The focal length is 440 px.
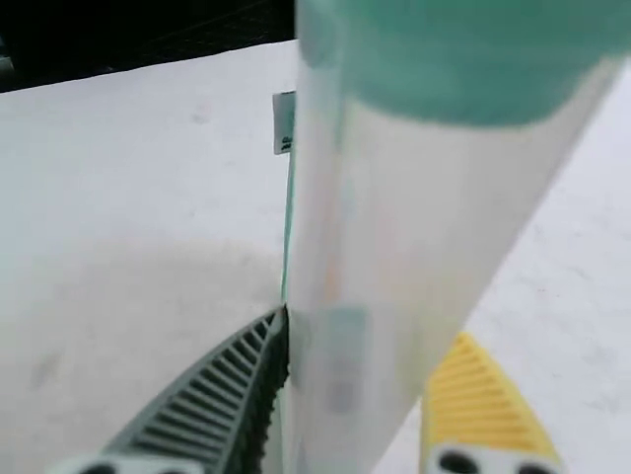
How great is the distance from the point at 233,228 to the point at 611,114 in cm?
35.9

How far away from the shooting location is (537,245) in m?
0.30

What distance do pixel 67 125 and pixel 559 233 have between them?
1.283ft

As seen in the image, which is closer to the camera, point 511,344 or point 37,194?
point 511,344

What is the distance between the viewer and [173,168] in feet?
1.12

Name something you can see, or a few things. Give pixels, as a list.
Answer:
- pouch (394, 218)

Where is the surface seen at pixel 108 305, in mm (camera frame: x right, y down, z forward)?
(-121, 40, 262)

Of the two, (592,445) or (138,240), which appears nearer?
(592,445)

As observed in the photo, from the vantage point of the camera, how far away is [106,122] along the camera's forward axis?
0.38m

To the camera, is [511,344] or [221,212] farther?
[221,212]

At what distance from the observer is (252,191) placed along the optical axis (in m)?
0.33

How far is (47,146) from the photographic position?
0.36m

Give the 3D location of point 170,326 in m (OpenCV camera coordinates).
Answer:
(-0.082, 0.051, 0.253)

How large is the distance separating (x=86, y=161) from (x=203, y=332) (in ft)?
0.61

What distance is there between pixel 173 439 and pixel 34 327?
218 millimetres

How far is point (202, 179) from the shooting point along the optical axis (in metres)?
0.34

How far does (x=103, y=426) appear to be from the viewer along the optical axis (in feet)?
0.71

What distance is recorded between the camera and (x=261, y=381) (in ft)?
0.34
